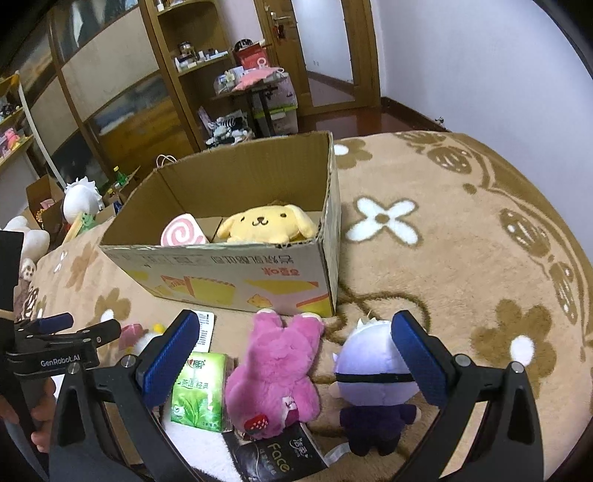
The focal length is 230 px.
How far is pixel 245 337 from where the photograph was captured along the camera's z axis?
20.6cm

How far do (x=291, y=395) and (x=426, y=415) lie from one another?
0.114 metres

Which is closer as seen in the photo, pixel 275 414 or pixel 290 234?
pixel 275 414

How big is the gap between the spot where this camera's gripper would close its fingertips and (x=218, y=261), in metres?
0.061

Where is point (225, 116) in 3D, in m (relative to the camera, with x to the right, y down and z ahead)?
(-0.443, -0.818, 1.224)

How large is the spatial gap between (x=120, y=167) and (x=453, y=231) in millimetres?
1751

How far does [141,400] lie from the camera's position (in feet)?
0.146

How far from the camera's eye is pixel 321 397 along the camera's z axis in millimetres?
158

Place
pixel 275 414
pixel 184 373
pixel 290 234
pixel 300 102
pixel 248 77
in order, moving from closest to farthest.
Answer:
pixel 275 414 < pixel 184 373 < pixel 290 234 < pixel 248 77 < pixel 300 102

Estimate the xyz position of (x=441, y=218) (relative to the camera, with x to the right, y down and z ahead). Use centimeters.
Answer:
(17.3, -3.2, 23.0)

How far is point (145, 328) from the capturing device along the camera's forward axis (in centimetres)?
23.2

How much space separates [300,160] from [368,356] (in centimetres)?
19.5

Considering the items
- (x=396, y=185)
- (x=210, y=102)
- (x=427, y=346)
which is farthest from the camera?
(x=210, y=102)

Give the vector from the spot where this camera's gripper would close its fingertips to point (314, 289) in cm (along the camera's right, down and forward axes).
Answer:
(1.2, -0.6, 3.1)

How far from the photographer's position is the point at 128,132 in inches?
40.61

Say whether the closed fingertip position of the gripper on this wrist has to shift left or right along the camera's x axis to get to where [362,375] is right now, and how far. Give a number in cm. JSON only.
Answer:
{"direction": "right", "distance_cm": 4.2}

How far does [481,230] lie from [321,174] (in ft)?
0.674

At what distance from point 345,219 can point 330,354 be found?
15.8 centimetres

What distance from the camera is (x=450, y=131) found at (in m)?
1.094

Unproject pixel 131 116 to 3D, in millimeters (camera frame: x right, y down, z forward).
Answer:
(-1018, -807, 970)

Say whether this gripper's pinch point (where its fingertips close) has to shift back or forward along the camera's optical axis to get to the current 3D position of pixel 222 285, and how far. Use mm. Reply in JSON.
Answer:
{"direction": "forward", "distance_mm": 50}

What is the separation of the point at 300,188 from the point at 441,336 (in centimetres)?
21.6

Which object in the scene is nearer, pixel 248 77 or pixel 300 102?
pixel 248 77

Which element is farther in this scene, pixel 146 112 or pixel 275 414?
pixel 146 112

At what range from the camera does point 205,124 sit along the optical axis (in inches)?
46.45

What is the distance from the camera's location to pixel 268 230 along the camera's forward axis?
0.220 meters

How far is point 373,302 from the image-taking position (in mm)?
196
